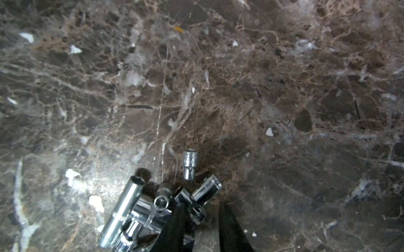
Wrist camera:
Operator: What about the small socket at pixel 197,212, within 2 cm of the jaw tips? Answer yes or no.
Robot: yes
